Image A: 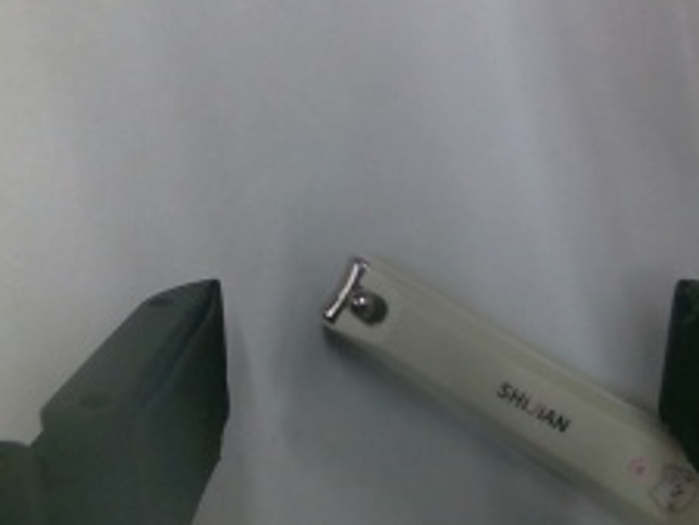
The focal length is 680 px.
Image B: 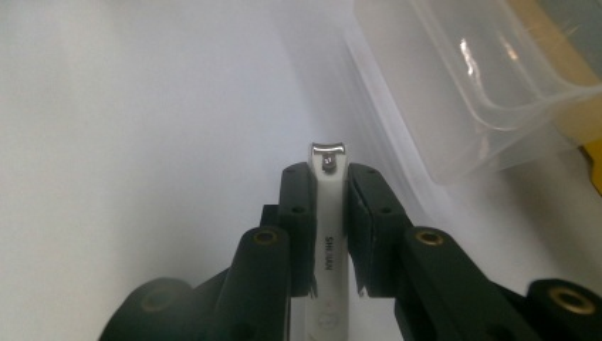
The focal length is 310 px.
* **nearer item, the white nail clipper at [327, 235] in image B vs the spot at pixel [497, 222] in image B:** white nail clipper at [327, 235] in image B
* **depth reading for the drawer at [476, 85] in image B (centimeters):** 18.1
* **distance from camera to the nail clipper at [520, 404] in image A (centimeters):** 9.9
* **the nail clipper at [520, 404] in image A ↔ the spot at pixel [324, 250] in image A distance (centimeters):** 4.1
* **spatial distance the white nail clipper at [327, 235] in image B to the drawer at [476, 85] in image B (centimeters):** 14.9
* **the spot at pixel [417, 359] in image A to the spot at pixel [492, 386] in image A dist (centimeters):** 1.2
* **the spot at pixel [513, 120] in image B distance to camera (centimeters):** 17.1
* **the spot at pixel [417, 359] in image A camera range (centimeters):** 10.1
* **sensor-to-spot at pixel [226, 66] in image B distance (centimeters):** 19.0
